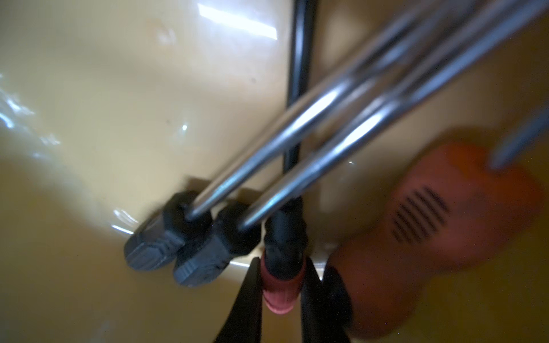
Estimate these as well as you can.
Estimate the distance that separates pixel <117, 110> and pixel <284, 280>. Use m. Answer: 0.085 m
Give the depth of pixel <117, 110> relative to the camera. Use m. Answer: 0.065 m
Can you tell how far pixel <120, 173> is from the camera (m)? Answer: 0.084 m
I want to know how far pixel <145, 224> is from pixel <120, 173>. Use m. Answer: 0.025 m
